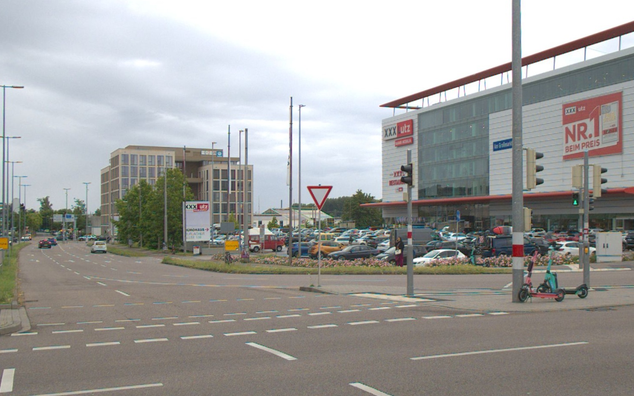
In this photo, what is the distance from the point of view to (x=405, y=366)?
8.02 m

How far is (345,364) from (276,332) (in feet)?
10.7

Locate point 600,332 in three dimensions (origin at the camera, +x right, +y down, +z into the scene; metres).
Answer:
(4.21, 1.90, 10.22)

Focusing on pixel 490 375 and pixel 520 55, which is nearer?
pixel 490 375

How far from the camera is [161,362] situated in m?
9.00

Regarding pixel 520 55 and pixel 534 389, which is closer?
pixel 534 389

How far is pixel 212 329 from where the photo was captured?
12.1m

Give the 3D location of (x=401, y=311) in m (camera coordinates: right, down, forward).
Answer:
(1.65, 2.12, 13.51)

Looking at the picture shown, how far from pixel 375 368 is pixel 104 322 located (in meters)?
7.75

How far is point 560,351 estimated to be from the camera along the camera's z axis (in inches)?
338

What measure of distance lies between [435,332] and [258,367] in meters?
3.28

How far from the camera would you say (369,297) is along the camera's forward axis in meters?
17.7

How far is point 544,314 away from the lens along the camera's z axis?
41.2 feet

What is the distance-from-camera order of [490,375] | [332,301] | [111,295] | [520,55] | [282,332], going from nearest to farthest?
1. [490,375]
2. [282,332]
3. [520,55]
4. [332,301]
5. [111,295]

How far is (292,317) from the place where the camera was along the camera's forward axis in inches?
533

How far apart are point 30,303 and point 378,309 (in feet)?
35.7

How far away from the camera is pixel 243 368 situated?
326 inches

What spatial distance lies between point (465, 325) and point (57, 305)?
1180 centimetres

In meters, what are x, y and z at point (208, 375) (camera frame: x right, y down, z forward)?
(-1.23, 1.92, 7.88)

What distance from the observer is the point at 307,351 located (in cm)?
926

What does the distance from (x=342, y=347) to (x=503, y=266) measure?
26835mm

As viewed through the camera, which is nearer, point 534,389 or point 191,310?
point 534,389

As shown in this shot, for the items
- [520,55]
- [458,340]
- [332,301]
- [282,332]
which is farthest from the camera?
[332,301]
